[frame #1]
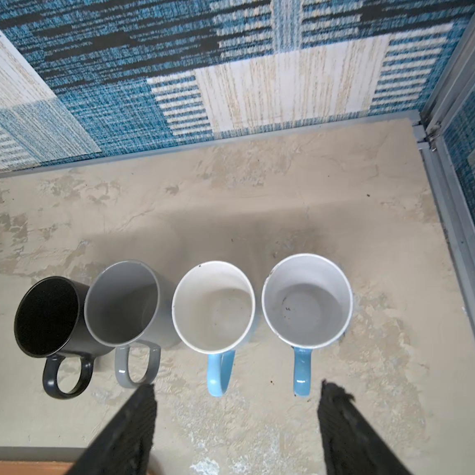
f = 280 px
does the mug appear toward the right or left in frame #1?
left
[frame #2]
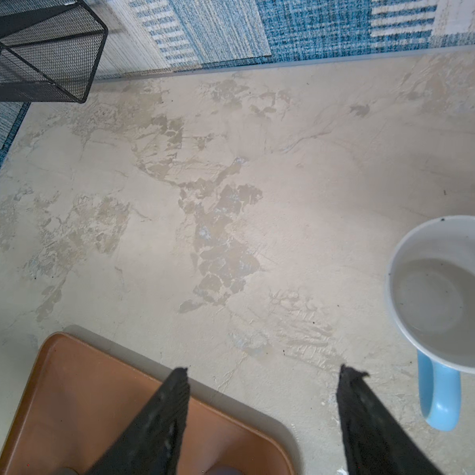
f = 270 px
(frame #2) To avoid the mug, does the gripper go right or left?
left
